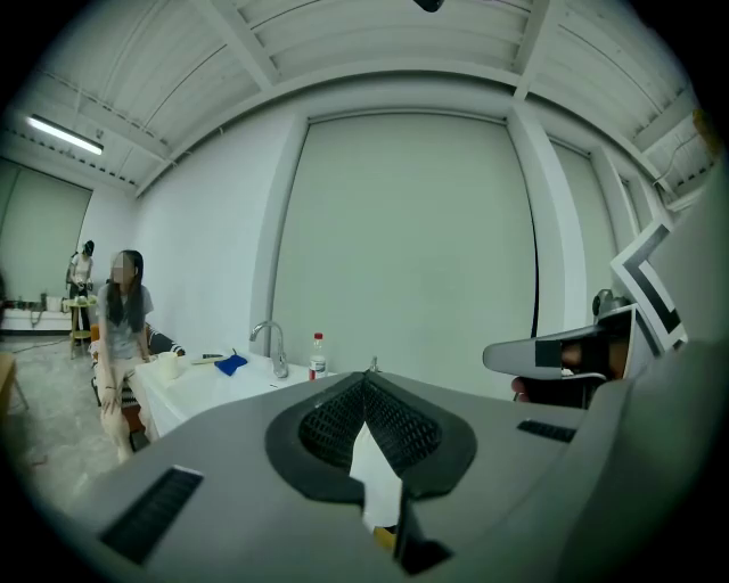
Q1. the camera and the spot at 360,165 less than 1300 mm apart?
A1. Yes

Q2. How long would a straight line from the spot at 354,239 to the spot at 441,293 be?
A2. Around 553 mm

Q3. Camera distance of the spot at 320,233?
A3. Around 974 mm

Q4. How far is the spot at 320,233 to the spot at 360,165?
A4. Around 532 mm

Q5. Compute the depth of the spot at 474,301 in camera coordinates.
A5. Around 830 mm

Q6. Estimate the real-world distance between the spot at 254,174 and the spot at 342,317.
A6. Around 1108 mm

